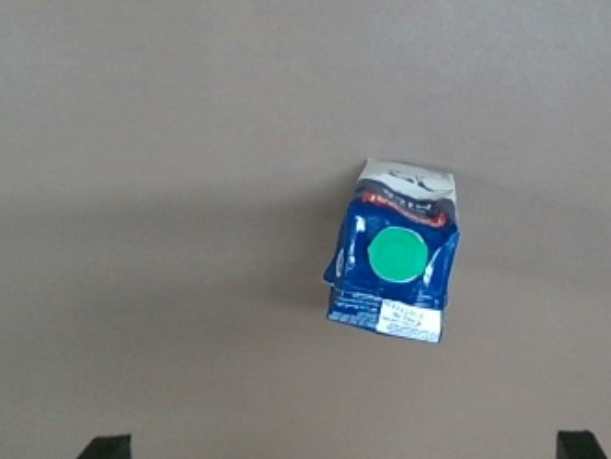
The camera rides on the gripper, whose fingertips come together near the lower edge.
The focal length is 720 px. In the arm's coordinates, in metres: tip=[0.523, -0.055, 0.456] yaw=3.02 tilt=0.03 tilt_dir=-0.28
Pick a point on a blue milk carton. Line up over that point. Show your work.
Blue milk carton: pixel (385, 274)
Where the gripper would land: (383, 235)
Offset right in the picture ≈ 0.001 m
Offset up in the picture ≈ -0.021 m
Picture right, in the arm's axes = (cos(yaw), sin(yaw)) = (cos(3.02), sin(3.02)) = (-0.993, 0.121)
Picture up, in the arm's axes = (-sin(yaw), cos(yaw)) = (-0.121, -0.993)
Move = offset right × picture right + offset up × picture up = 0.001 × (-0.993, 0.121) + (-0.021) × (-0.121, -0.993) = (0.002, 0.021) m
Goal = tip + move = (0.523, -0.055) + (0.002, 0.021) = (0.525, -0.034) m
Length of the move = √(0.002² + 0.021²) = 0.021 m
Lined up before the move (within 0.02 m)? 0.021 ≥ 0.02, so no
